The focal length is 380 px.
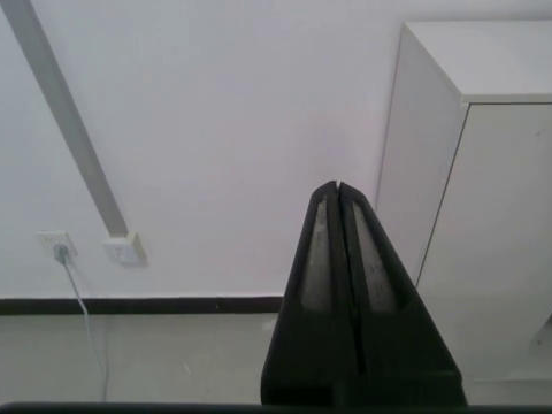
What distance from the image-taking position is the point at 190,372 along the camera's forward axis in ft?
3.06

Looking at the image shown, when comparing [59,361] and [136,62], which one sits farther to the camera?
[59,361]

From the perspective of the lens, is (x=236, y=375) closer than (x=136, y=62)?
No

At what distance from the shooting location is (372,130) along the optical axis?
661 millimetres

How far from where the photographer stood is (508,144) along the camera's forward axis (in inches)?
14.13

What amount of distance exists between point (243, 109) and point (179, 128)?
0.12 m

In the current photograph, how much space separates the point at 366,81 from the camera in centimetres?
60.5

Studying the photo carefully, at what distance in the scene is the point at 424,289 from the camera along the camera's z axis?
20.12 inches

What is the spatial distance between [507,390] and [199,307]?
77.8 cm

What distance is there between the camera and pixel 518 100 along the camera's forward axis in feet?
1.09

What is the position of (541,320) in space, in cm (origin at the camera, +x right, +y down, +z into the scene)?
(43.7, 18.7, 58.3)

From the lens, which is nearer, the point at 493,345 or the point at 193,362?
the point at 493,345

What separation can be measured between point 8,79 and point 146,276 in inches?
19.80

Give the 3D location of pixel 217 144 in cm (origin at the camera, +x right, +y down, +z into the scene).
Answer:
(-10.4, -11.4, 69.8)

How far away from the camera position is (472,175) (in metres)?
0.38

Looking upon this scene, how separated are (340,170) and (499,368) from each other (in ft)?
1.64

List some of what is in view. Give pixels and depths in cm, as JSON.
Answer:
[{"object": "cabinet", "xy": [515, 230], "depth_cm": 43.9}]

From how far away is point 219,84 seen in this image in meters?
0.62
